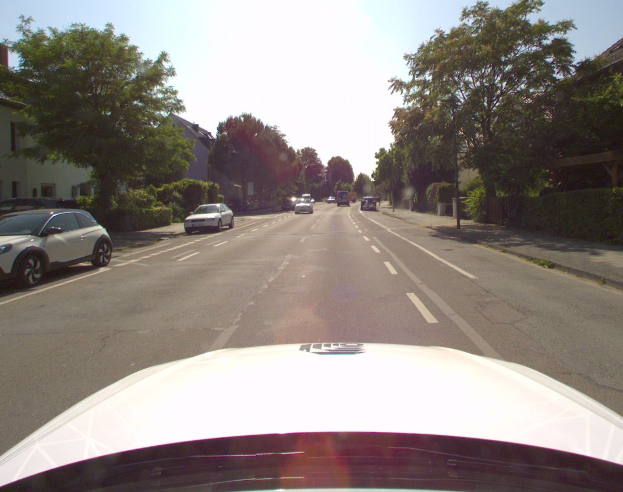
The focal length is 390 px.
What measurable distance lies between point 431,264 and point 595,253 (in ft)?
13.5

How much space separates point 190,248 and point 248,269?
4.87 m

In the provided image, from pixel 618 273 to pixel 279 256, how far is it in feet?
22.9

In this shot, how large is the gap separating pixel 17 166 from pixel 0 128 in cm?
203

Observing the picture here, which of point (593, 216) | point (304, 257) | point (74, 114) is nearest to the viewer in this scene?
point (304, 257)

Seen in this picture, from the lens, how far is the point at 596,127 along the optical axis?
40.2ft

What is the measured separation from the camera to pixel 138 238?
16.7 metres

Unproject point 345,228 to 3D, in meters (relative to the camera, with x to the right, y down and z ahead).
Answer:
(1.65, -0.87, 19.07)

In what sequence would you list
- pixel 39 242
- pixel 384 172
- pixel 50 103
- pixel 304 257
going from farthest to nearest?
pixel 384 172 > pixel 50 103 > pixel 304 257 > pixel 39 242

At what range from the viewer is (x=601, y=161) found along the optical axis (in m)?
10.8

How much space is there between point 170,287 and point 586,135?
1466 centimetres

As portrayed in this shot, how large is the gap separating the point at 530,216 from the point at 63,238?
14699 mm

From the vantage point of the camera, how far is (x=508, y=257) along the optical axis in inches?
385

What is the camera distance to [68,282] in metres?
7.62

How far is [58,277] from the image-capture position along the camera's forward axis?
26.7 ft

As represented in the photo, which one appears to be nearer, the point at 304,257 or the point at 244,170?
the point at 304,257

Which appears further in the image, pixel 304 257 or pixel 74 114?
pixel 74 114

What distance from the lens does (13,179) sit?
67.3ft

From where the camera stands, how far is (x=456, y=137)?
1861cm

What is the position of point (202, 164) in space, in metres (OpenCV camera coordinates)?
(-14.21, -10.67, 50.80)

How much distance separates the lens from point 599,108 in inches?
480

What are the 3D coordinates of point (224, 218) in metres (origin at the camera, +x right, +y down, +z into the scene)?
(-4.54, -1.47, 20.73)

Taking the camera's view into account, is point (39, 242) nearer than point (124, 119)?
Yes
